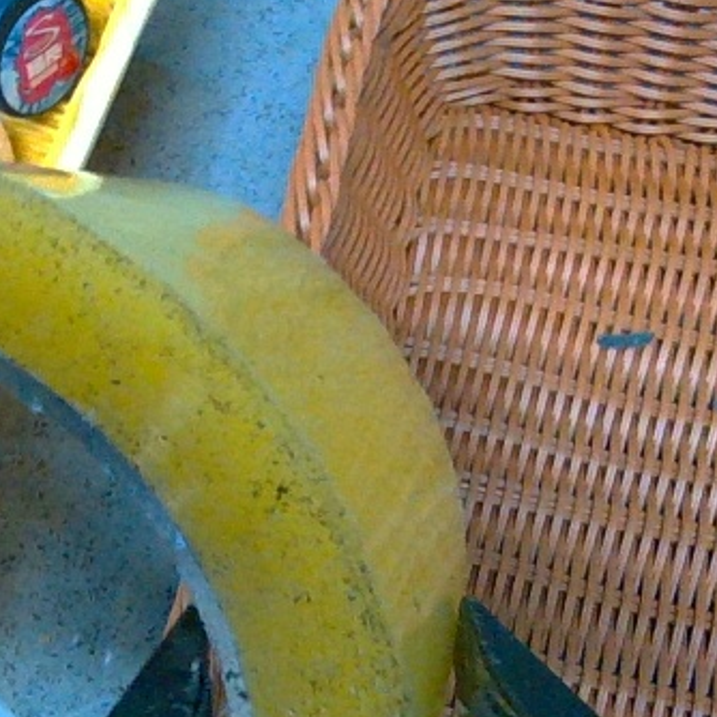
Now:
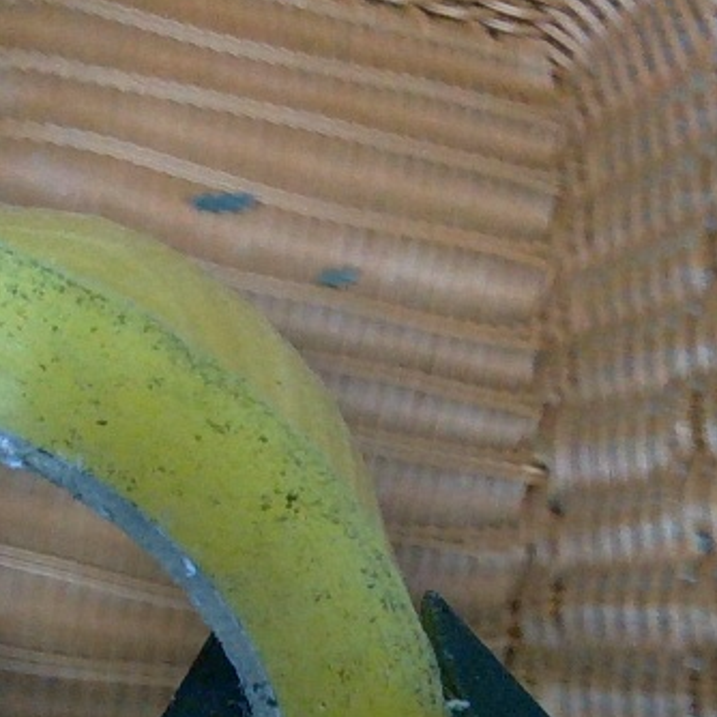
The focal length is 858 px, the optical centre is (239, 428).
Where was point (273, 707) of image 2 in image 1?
moved
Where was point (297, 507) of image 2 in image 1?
moved
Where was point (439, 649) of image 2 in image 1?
on the gripper
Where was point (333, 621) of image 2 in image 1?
moved
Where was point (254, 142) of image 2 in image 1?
[647, 285]
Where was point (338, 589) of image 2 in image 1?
moved
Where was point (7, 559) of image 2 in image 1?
hidden
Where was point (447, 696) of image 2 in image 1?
on the gripper
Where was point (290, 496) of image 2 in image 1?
moved
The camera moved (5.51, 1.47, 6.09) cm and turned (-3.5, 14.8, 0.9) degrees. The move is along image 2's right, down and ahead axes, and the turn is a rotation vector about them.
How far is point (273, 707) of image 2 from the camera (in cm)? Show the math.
In image 1: it moved, so can't triangulate
Estimated depth: about 7.5 cm
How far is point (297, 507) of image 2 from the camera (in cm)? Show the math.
In image 1: it moved, so can't triangulate
Estimated depth: about 7.1 cm
